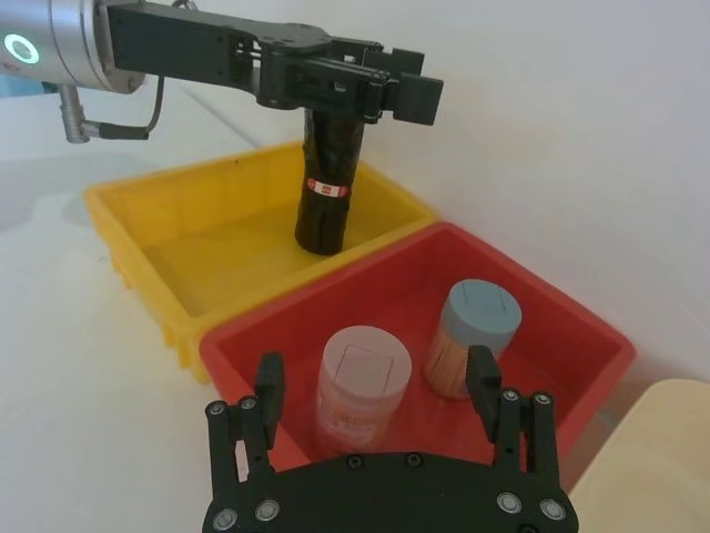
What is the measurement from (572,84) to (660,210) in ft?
0.316

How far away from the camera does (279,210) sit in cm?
45.2

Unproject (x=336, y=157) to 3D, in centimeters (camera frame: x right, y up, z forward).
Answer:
(-1.6, 8.7, 34.7)

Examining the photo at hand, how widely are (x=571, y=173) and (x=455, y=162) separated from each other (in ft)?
0.312

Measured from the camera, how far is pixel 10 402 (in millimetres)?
272

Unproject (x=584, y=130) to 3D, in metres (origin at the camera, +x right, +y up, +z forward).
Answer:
(0.149, 0.089, 0.283)

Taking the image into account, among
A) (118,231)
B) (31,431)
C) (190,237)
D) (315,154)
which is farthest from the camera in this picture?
(190,237)

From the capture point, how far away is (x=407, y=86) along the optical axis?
6.98 inches

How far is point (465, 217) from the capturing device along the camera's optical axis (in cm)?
37.4

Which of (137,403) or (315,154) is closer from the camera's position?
(137,403)

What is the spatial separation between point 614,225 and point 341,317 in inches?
7.79

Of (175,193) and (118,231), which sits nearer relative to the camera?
(118,231)

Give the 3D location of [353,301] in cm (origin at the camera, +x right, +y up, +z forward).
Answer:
(-0.3, -2.6, 32.3)

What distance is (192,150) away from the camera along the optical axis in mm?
538

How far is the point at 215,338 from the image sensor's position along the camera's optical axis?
0.245 m

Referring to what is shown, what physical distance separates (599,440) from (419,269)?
18.1cm

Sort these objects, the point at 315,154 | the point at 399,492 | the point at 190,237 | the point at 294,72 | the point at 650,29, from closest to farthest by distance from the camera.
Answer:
the point at 399,492
the point at 294,72
the point at 650,29
the point at 315,154
the point at 190,237

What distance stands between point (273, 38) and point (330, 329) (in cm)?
19.8

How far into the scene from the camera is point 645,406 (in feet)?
0.844

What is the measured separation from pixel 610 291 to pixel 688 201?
7.9 cm

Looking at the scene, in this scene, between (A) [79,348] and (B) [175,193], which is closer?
(A) [79,348]

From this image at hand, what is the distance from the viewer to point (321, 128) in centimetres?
33.5

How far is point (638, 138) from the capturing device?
262 mm
